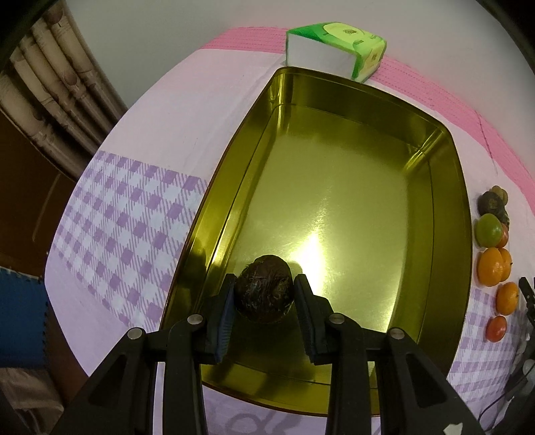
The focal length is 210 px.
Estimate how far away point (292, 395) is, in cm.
11.1
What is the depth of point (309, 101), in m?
0.174
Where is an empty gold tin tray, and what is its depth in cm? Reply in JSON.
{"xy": [334, 140], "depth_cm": 17.2}
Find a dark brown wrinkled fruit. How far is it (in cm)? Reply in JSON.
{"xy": [264, 289], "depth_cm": 10.3}
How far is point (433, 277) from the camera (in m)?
0.128
